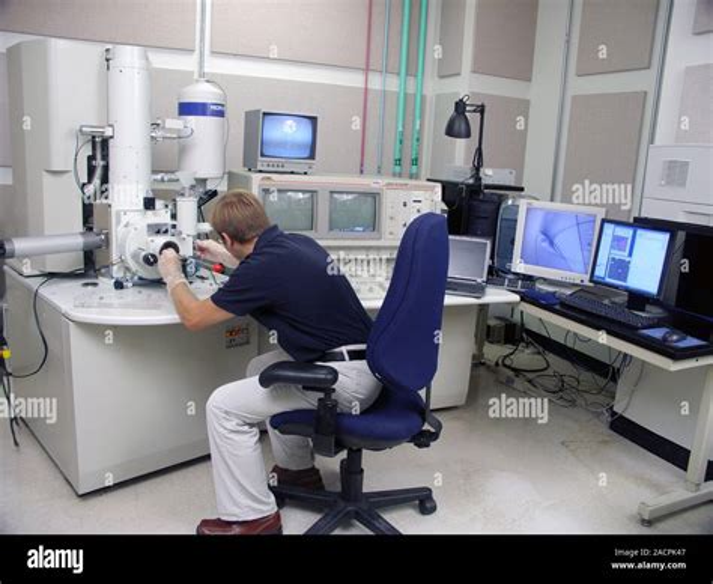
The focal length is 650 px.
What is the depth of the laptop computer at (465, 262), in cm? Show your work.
Edge pixels: (469, 236), (469, 296)
Physical size ≈ 26.3 cm
Size in the image = 296 - 236 = 60 px
Depth = focal length * physical size / size in the image = 650 * 26.3 / 60 = 284.9 cm
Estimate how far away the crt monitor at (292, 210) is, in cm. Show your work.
Edge pixels: (263, 202), (316, 202)
Physical size ≈ 21.8 cm
Size in the image = 316 - 263 = 53 px
Depth = focal length * physical size / size in the image = 650 * 21.8 / 53 = 267.4 cm
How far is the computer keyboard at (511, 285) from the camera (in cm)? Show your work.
Edge pixels: (488, 280), (534, 287)
Physical size ≈ 20.9 cm
Size in the image = sqrt((534 - 488)^2 + (287 - 280)^2) = 47 px
Depth = focal length * physical size / size in the image = 650 * 20.9 / 47 = 289.0 cm
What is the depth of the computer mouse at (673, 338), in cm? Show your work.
Edge pixels: (662, 334), (685, 340)
Physical size ≈ 7.9 cm
Size in the image = sqrt((685 - 662)^2 + (340 - 334)^2) = 24 px
Depth = focal length * physical size / size in the image = 650 * 7.9 / 24 = 214.0 cm
